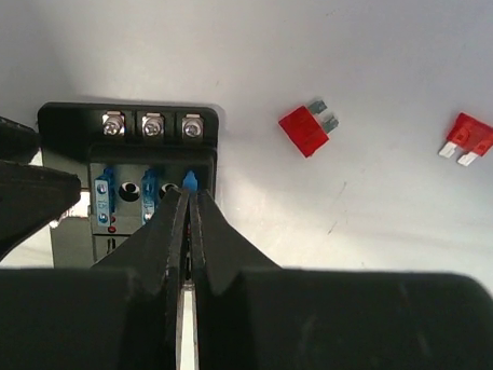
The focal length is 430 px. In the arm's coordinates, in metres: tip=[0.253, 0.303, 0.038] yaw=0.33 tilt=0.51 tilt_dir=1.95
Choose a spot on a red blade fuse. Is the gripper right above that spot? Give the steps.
Red blade fuse: pixel (471, 135)
Where the gripper would land: (182, 177)
Error right in the image ≈ 0.115 m
Error up in the image ≈ 0.014 m
Image right, in the arm's axes = (cos(yaw), sin(yaw)) = (cos(0.33), sin(0.33)) = (0.946, 0.324)
Image up, in the arm's axes = (-sin(yaw), cos(yaw)) = (-0.324, 0.946)
Move = error right × image right + error up × image up = 0.115 × (0.946, 0.324) + 0.014 × (-0.324, 0.946) = (0.104, 0.051) m
Target = tip + move = (0.253, 0.303) + (0.104, 0.051) = (0.357, 0.354) m
Distance to move = √(0.104² + 0.051²) = 0.116 m
Lined up (within 0.02 m)? 0.116 ≥ 0.02, so no
